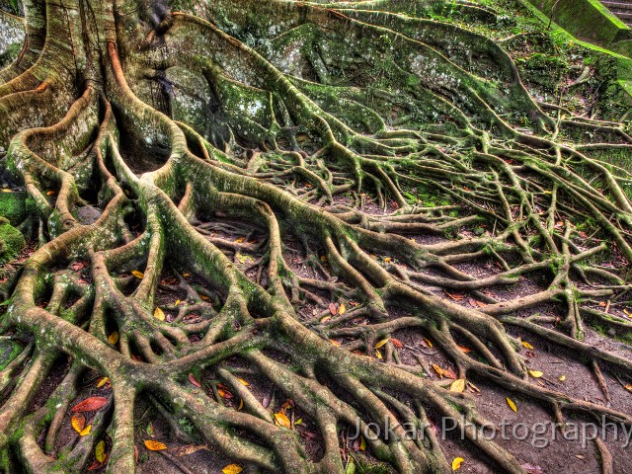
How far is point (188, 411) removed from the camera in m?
2.42

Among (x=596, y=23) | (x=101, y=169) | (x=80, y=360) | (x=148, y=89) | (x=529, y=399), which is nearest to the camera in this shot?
(x=80, y=360)

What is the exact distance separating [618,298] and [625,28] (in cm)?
873

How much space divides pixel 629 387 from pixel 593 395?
0.39 meters

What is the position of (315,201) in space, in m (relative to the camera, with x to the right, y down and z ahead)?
(-0.01, -0.47, 4.95)

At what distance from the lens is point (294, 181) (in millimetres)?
5312

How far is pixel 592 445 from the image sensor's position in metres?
2.86

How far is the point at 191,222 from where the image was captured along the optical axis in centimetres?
431

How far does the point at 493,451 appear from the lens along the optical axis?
102 inches

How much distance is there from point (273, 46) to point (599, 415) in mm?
6985

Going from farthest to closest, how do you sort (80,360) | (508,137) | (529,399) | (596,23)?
(596,23) > (508,137) > (529,399) > (80,360)

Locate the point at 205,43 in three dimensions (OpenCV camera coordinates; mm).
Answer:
(-1791, -3131, 5936)

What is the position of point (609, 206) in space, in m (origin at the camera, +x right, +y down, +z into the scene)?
(4.13, -0.42, 5.39)

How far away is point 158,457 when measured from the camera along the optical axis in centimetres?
233

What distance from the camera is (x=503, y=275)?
425cm

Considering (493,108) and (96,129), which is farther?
(493,108)

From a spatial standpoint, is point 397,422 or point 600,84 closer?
point 397,422

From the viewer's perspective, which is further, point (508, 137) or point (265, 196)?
point (508, 137)

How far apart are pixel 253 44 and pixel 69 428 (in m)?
6.62

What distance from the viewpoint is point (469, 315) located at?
3.53 meters

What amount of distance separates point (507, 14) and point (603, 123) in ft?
17.7

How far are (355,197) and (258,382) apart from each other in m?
3.17

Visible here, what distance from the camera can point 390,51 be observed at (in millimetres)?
7363
